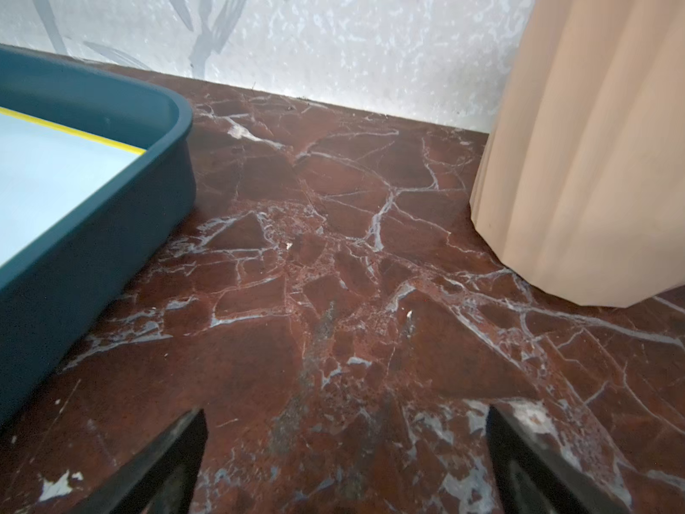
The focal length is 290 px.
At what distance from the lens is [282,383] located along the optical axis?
6.46 inches

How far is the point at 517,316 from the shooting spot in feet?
0.681

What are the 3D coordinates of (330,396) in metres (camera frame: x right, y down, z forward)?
(-0.007, 0.073, 0.162)

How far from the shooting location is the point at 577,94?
143 millimetres

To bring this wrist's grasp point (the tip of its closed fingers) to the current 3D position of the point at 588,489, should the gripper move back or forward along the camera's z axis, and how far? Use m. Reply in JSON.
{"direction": "back", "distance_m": 0.034}

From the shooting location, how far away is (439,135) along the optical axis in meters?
0.362

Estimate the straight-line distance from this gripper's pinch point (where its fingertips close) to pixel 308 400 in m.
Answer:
0.072

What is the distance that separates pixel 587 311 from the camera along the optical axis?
21.8cm

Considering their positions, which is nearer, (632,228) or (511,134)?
(632,228)

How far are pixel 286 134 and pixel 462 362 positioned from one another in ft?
0.901

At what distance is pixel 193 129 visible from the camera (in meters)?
0.311

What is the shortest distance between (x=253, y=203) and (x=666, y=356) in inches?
12.90

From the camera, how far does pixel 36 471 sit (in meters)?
0.129

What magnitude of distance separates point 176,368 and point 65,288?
64 millimetres

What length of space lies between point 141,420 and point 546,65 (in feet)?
0.900

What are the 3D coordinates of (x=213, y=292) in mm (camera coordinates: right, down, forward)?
(-86, 22, 194)

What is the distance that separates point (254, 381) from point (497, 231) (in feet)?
0.659

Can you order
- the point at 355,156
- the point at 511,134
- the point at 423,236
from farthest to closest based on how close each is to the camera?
the point at 355,156 → the point at 423,236 → the point at 511,134

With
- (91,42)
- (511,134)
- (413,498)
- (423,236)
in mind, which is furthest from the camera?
(91,42)

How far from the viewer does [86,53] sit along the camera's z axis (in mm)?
425

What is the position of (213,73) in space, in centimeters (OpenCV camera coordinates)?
(-18.5, -24.4, 41.6)

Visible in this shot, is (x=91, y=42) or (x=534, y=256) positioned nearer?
(x=534, y=256)

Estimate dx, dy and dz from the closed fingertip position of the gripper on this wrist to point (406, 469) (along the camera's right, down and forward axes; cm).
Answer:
(3.1, 4.9, 5.0)

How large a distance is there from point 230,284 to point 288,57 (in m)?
0.328

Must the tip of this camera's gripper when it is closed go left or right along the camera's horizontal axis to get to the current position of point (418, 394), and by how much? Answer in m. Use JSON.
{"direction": "right", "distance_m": 0.043}

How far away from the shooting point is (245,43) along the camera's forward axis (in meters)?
0.386

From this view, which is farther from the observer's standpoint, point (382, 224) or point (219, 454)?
point (382, 224)
